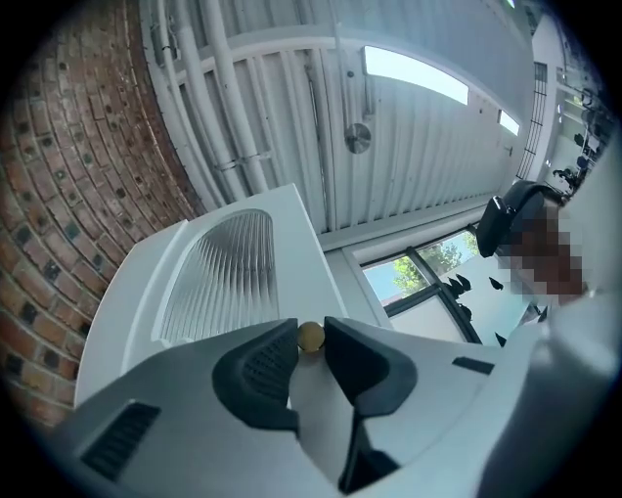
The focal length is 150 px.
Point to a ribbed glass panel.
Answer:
(224, 272)

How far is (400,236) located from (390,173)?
830 mm

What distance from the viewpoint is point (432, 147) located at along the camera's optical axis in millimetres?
1287

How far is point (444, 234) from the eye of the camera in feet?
6.62

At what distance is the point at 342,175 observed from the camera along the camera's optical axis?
1387 millimetres

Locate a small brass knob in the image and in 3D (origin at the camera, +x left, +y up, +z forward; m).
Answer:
[311, 339], at (0.000, -0.068, 0.102)

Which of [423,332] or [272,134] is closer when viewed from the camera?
[272,134]

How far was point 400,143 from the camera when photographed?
1230 millimetres

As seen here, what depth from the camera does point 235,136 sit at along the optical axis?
2.304 feet

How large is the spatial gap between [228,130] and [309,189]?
2.936ft

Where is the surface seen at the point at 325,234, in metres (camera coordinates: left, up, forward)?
(-0.180, 0.186, 1.848)

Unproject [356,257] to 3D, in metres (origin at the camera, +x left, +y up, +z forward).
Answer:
(-0.579, -0.114, 1.830)

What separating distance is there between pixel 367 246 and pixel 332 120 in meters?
1.41

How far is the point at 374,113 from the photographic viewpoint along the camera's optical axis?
3.327 ft

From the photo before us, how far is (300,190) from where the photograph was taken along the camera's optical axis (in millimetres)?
1417

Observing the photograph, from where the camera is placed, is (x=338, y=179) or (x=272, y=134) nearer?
(x=272, y=134)

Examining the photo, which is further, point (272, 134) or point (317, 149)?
point (317, 149)

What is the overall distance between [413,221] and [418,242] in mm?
386

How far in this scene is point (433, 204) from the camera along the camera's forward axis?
6.324 ft
